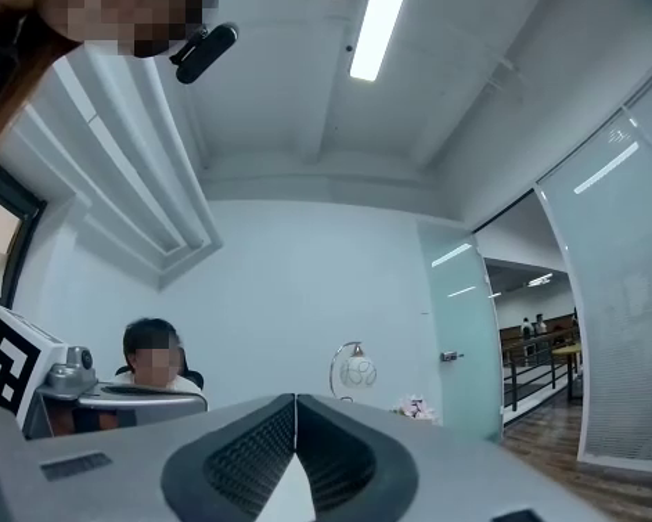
Check which of the spot at column 308, row 164 and the spot at column 399, row 324 is farther from the camera.
Options: the spot at column 308, row 164 | the spot at column 399, row 324
=> the spot at column 308, row 164
Check which of the spot at column 212, row 177 and the spot at column 262, row 263 is farther from the camera.
Options: the spot at column 212, row 177 | the spot at column 262, row 263
=> the spot at column 212, row 177
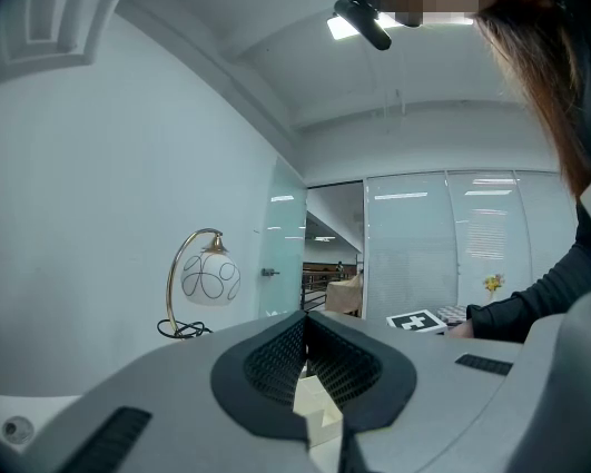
Check which of the spot at column 337, row 229 and the spot at column 158, row 177 is farther from the camera.
Options: the spot at column 158, row 177 | the spot at column 337, row 229
=> the spot at column 337, row 229
Check which of the spot at column 299, row 247 and the spot at column 372, row 314 is farther from the camera.
Options: the spot at column 299, row 247 | the spot at column 372, row 314
=> the spot at column 299, row 247
